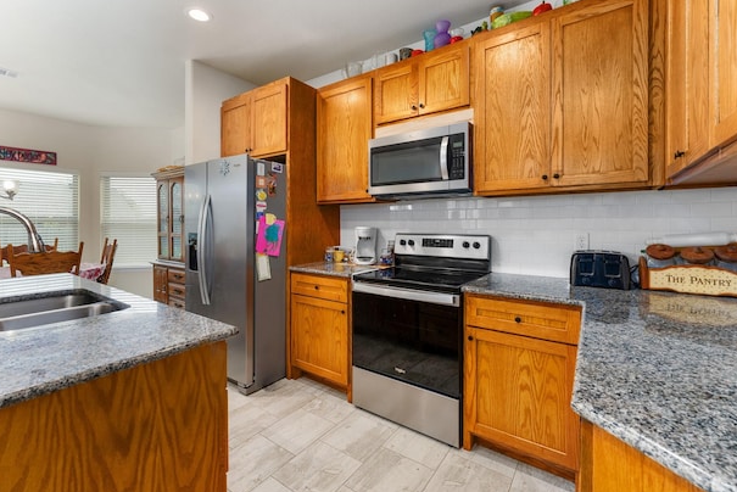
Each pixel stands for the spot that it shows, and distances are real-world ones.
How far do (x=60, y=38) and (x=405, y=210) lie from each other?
295 centimetres

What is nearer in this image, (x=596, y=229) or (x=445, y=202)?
(x=596, y=229)

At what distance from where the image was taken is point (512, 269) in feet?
7.40

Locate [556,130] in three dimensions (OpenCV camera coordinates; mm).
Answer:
(990, -607, 1821)

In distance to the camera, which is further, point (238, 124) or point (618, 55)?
point (238, 124)

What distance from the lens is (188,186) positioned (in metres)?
2.80

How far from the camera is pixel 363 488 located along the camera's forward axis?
1.59 meters

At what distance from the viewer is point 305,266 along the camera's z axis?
272 cm

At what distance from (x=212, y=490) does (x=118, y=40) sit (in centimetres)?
324

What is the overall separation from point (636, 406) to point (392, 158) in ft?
6.41

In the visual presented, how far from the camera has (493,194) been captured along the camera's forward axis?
2047mm

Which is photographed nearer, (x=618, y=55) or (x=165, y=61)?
(x=618, y=55)

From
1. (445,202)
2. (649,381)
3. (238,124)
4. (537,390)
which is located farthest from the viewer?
(238,124)

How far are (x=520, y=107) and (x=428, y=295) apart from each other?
1.16m

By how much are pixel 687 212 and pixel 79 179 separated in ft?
20.6

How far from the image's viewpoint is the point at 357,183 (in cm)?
261

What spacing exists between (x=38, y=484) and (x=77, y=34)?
3.19 meters

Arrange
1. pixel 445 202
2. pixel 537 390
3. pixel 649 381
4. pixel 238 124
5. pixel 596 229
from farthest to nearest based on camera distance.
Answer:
pixel 238 124, pixel 445 202, pixel 596 229, pixel 537 390, pixel 649 381

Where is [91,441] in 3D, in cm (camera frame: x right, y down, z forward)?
(-64, 46, 80)

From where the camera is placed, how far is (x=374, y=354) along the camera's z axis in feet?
7.12

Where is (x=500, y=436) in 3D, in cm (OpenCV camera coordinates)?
(67, 97, 173)

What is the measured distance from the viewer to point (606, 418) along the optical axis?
1.92 feet

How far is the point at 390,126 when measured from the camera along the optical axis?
2.44 meters
